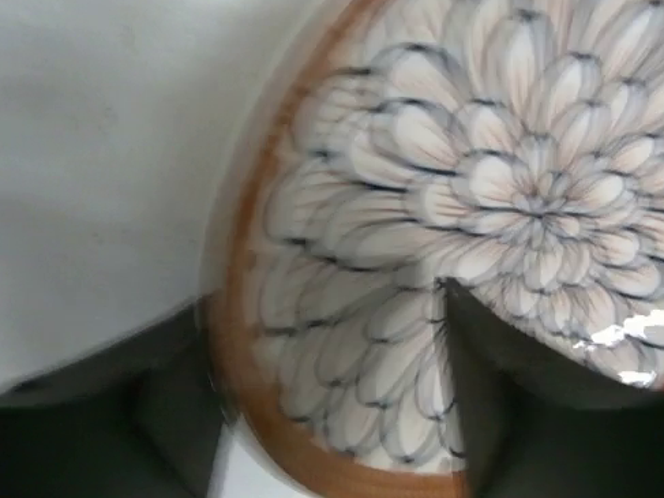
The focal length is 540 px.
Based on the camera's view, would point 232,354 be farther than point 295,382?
No

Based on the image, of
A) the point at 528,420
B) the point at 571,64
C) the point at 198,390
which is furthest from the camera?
the point at 571,64

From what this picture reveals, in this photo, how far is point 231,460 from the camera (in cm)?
19.2

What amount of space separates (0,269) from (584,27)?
15.0 cm

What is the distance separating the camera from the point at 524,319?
6.74 inches

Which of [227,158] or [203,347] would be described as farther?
[227,158]

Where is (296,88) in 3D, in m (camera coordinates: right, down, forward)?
(-0.008, -0.037, 0.121)

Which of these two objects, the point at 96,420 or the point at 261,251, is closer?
the point at 96,420

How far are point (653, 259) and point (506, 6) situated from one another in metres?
0.104

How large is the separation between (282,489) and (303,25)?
171mm

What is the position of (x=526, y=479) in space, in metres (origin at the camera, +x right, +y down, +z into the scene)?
(0.024, 0.028, 0.066)

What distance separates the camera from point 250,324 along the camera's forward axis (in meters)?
0.147

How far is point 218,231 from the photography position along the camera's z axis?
0.459 ft

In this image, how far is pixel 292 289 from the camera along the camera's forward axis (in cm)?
14.7

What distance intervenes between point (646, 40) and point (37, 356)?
17.7 cm

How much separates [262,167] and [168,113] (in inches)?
0.94

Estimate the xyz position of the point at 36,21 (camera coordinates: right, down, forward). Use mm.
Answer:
(-57, -44, 103)

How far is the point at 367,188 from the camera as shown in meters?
0.135

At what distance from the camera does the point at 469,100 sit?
12.7cm

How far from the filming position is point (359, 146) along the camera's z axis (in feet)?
0.421

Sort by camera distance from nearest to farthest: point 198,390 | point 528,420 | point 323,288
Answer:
1. point 528,420
2. point 198,390
3. point 323,288

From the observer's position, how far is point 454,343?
0.116 meters

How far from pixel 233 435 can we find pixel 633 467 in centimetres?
15.9
